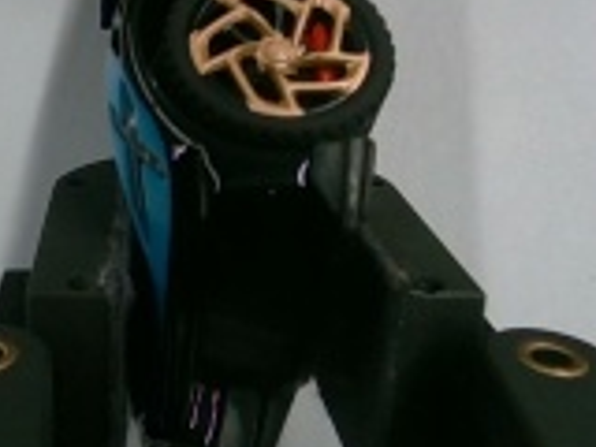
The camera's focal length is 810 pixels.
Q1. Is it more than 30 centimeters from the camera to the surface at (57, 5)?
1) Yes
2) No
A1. 2)

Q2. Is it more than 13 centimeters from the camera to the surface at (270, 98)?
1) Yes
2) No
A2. 2)

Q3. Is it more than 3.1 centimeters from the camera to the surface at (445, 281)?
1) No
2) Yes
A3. 2)

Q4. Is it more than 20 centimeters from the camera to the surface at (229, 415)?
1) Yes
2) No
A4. 2)

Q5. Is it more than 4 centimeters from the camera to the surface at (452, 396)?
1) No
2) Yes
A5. 2)

